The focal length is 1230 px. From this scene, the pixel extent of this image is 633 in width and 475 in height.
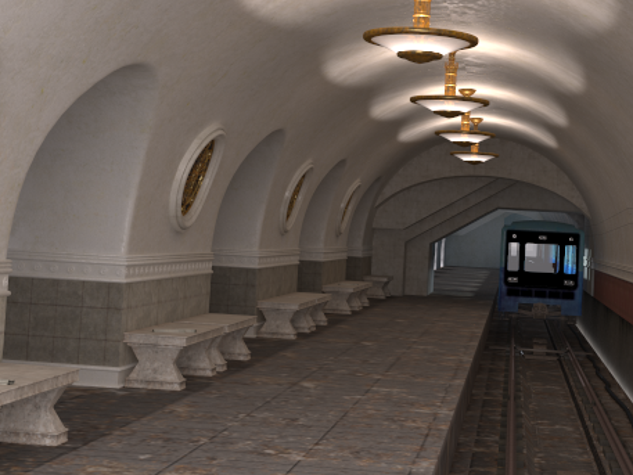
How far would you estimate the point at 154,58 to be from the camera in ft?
33.5

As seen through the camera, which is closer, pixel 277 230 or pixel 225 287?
pixel 225 287

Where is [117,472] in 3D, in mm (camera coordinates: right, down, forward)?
(-1227, 1447, 7788)

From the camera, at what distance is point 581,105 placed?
55.0ft

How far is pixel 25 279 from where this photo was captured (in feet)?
38.7

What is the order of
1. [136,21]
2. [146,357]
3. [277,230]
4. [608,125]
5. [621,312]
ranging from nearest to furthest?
[136,21]
[146,357]
[608,125]
[277,230]
[621,312]

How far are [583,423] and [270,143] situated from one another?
6341 mm

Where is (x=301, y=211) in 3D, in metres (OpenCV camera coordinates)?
(-0.25, -0.44, 20.42)

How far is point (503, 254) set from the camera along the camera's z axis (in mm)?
31970

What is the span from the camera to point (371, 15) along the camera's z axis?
1305 cm

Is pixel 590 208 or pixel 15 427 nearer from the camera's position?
pixel 15 427

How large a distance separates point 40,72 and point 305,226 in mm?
15197

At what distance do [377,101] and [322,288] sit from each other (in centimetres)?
541

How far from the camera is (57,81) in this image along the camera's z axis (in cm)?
878

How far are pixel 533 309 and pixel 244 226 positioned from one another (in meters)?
15.8

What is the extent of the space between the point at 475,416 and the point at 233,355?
16.4 feet

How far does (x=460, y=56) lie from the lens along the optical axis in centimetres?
1641

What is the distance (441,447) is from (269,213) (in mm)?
9005

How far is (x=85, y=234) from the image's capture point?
11714mm

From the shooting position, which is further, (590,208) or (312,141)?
(590,208)

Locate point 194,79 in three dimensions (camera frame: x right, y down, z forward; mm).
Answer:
(-1139, -1479, 11482)

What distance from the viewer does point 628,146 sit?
15878 millimetres

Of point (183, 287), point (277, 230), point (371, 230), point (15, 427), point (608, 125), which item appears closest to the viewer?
point (15, 427)
